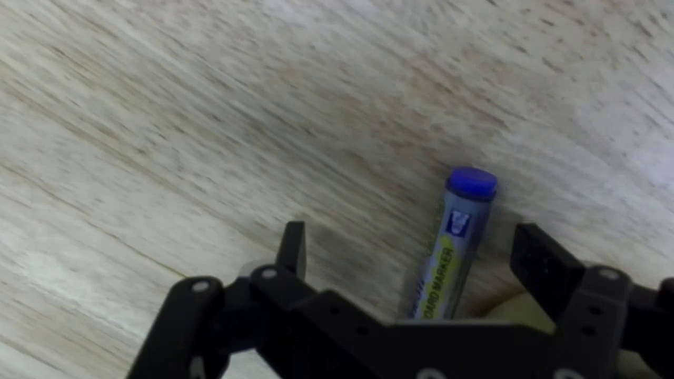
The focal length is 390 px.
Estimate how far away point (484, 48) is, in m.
0.14
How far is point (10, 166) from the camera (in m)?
0.17
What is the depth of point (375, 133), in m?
0.15
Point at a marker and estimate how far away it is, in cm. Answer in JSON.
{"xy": [458, 239], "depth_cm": 14.5}
